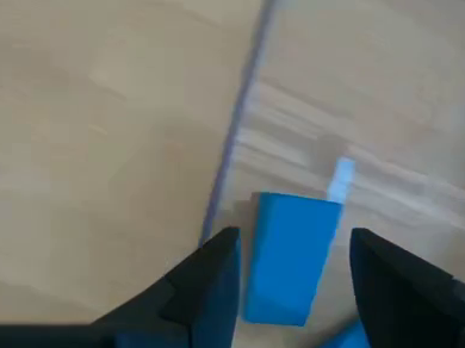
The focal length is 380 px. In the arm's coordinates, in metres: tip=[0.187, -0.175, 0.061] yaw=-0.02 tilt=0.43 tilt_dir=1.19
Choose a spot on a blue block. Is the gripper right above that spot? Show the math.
Blue block: at (296, 227)
Spot straight below the gripper: (268, 237)
Error right in the image ≈ 0.011 m
Error up in the image ≈ 0.004 m
Image right, in the arm's axes = (cos(yaw), sin(yaw)) = (cos(-0.02), sin(-0.02)) = (1.000, -0.020)
Image up, in the arm's axes = (-sin(yaw), cos(yaw)) = (0.020, 1.000)
Move = error right * image right + error up * image up = 0.011 * (1.000, -0.020) + 0.004 * (0.020, 1.000) = (0.011, 0.004) m
Target = tip + move = (0.187, -0.175) + (0.011, 0.004) = (0.198, -0.171) m
Distance to move = sqrt(0.011^2 + 0.004^2) = 0.012 m
Lined up (within 0.02 m)? 0.012 < 0.02, so yes
